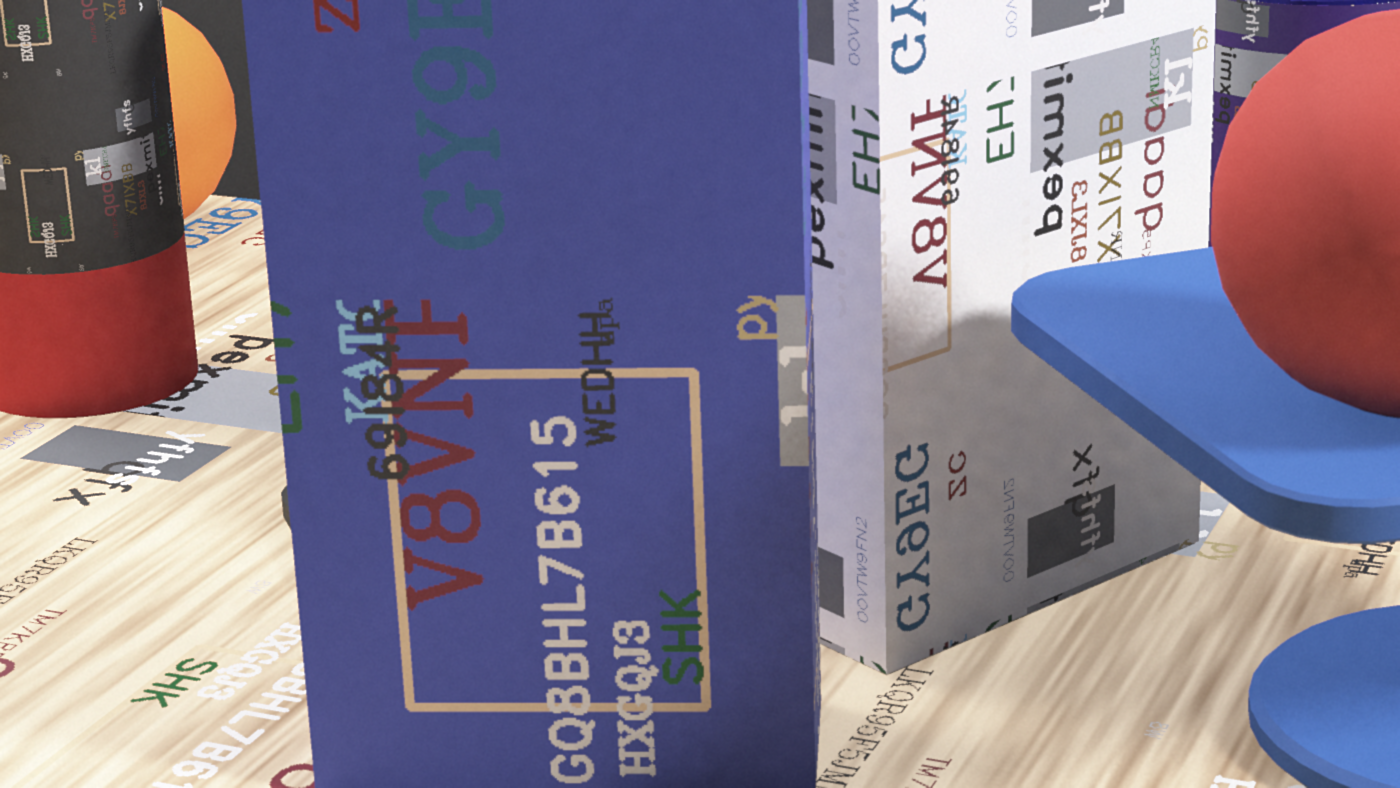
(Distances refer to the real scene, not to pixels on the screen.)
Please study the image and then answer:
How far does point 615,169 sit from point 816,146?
7.3 cm

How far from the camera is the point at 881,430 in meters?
0.58

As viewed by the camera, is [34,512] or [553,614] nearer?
[553,614]

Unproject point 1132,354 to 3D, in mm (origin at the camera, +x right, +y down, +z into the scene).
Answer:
(80, -7, 532)

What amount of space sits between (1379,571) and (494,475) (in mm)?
219

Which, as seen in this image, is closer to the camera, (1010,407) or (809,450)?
(809,450)

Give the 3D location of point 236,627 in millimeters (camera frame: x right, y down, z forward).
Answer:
(-102, 52, 636)

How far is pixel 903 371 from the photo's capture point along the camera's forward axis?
1.908 ft

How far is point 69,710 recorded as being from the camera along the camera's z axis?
0.60 m

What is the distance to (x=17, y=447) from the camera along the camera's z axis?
2.432ft

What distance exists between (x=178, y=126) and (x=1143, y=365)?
424 millimetres

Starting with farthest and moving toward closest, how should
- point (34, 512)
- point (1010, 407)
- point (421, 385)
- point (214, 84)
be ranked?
point (214, 84) → point (34, 512) → point (1010, 407) → point (421, 385)

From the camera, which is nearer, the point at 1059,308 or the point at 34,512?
the point at 1059,308

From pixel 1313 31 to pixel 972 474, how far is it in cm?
13.6

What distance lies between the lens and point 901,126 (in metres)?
0.56

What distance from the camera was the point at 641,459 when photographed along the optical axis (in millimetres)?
534

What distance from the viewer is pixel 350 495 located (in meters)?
0.54

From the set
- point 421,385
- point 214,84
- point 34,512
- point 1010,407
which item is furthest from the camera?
point 214,84

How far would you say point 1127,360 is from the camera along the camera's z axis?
0.53 m

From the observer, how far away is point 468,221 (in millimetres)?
519

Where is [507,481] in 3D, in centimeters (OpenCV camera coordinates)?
(-3.6, 1.6, 53.7)

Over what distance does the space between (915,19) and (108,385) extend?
0.952 ft

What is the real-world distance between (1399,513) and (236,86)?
0.97 metres
